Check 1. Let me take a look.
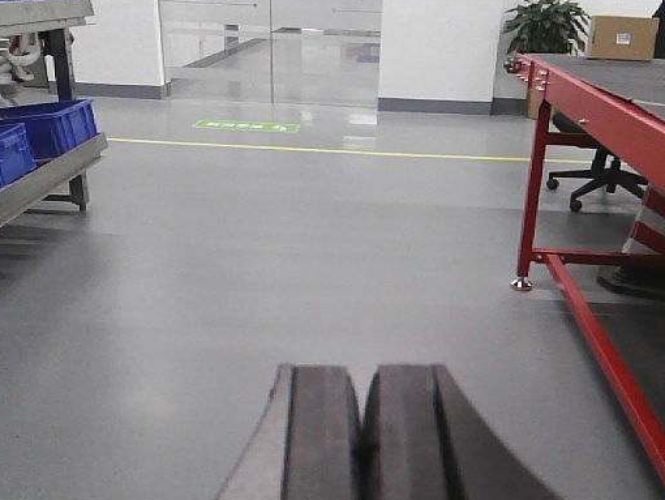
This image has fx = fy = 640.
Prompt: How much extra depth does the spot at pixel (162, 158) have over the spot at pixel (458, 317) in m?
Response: 1.7 m

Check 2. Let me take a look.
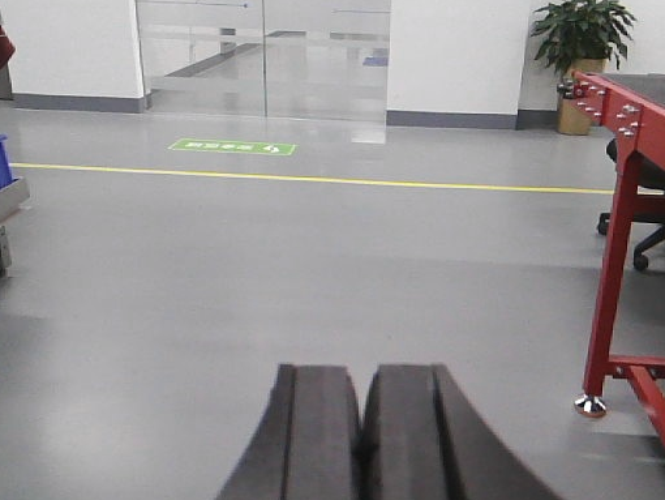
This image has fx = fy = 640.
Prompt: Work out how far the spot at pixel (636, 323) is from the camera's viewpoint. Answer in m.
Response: 2.0 m

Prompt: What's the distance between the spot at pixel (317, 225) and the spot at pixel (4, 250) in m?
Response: 1.2 m

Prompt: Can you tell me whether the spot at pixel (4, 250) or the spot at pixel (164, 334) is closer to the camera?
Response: the spot at pixel (164, 334)

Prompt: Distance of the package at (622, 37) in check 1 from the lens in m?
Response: 2.2 m

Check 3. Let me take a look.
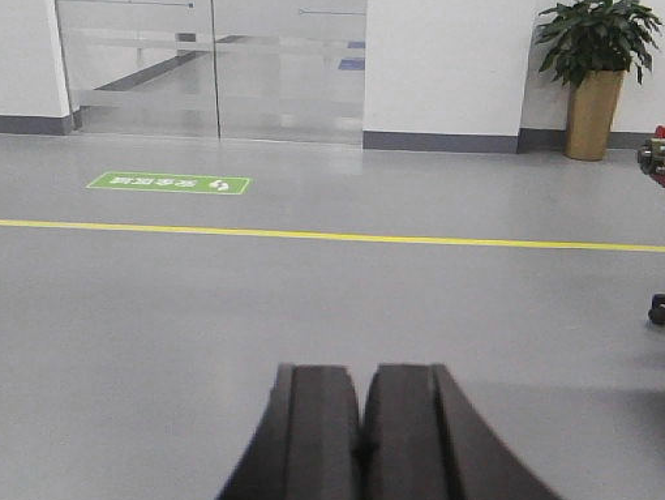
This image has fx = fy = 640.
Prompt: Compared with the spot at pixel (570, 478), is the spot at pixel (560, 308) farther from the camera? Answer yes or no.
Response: yes

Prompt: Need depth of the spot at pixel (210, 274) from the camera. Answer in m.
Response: 2.3 m

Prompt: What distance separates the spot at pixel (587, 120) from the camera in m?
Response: 3.7 m

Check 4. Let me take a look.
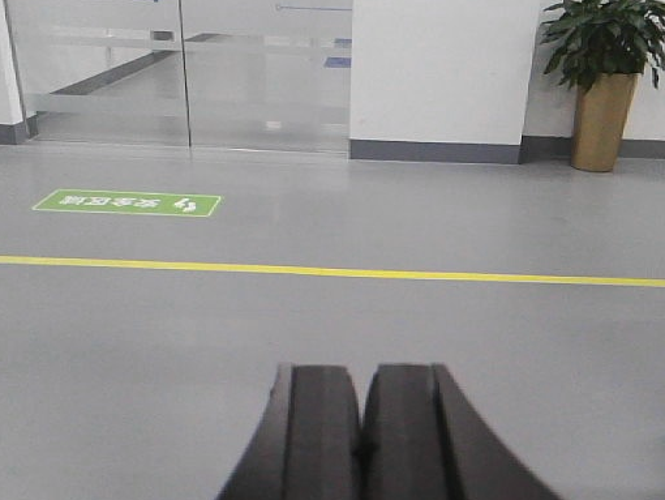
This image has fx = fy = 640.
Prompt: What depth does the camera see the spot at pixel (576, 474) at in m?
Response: 1.4 m

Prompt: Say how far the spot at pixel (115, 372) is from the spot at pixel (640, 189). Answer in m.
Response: 2.6 m

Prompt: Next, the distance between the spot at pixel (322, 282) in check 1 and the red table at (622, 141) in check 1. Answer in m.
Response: 1.2 m

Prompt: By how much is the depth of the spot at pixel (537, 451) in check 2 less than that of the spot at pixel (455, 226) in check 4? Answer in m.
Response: 1.2 m

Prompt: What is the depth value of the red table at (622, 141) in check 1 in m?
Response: 1.4 m

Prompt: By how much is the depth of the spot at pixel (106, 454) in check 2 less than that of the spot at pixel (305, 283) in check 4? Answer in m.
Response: 0.7 m

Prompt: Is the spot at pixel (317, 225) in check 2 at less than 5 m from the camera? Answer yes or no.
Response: yes

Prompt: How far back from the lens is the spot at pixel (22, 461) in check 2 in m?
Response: 1.4 m

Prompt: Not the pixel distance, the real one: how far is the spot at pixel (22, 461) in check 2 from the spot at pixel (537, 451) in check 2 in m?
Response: 1.1 m

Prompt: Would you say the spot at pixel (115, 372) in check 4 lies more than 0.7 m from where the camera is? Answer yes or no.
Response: yes

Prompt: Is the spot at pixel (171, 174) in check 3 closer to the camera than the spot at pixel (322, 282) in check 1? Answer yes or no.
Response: no

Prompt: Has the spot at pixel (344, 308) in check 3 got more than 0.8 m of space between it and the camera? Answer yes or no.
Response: yes

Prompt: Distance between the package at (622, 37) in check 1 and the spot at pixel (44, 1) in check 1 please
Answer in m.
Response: 2.0 m

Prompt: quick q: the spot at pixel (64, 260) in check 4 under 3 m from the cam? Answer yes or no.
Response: yes

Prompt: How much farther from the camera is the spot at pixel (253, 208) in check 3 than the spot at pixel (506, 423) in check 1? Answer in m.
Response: 1.3 m

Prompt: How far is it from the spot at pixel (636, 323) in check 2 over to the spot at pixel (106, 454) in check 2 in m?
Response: 1.6 m

